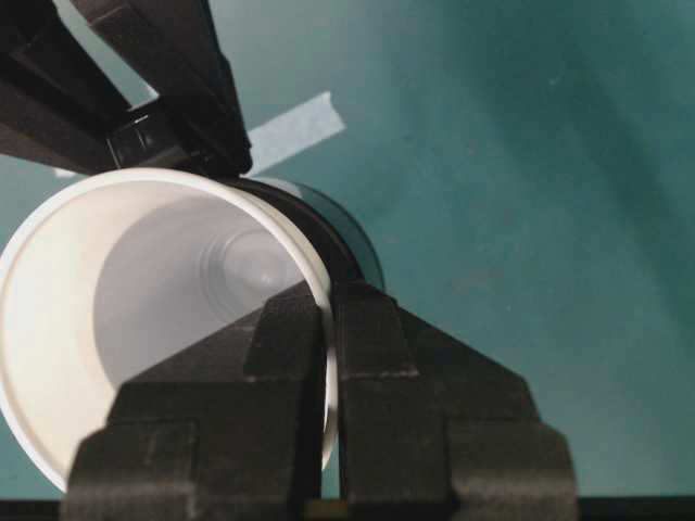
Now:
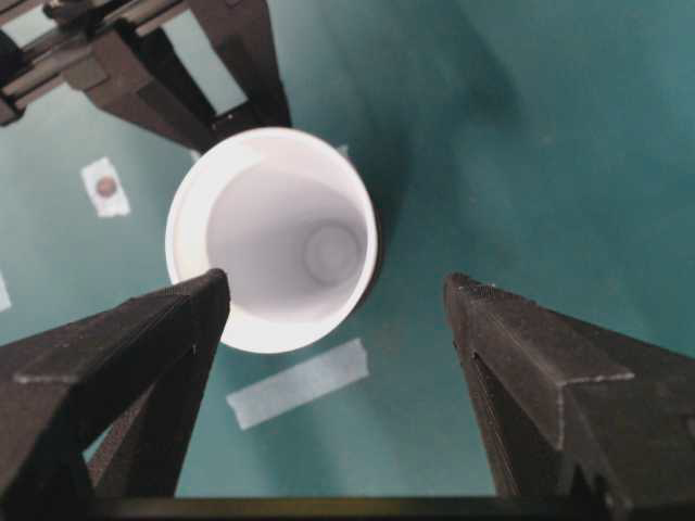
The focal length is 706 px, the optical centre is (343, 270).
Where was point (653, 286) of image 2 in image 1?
[674, 251]
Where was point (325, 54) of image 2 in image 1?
out of view
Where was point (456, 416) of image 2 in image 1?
hidden
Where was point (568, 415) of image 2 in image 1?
on the gripper
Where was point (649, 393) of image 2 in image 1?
on the gripper
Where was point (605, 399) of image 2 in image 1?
on the gripper
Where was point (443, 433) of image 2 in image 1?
hidden
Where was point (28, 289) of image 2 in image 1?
out of view
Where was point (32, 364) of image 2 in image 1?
on the gripper
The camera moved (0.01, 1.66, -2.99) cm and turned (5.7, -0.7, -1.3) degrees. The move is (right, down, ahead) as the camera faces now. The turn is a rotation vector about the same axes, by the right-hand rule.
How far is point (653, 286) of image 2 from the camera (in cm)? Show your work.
Match in image 1: (674, 251)
Lens distortion: small
Without the rotation = (674, 251) rotated by (-5.7, 0.7, 1.3) degrees = (685, 329)
Parallax in y = 329 - 286 = 43 px
Pixels from centre = 329 - 270 = 59 px
Depth = (focal length × move down - pixels from centre × move ahead) / parallax = (706 × 1.66 - 59 × (-2.99)) / 43 = (1171.96 - (-176.41)) / 43 = 1348.37 / 43 = 31.4 cm
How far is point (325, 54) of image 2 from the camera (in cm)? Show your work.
Match in image 1: out of view, so can't triangulate
Depth ≈ 33.9 cm
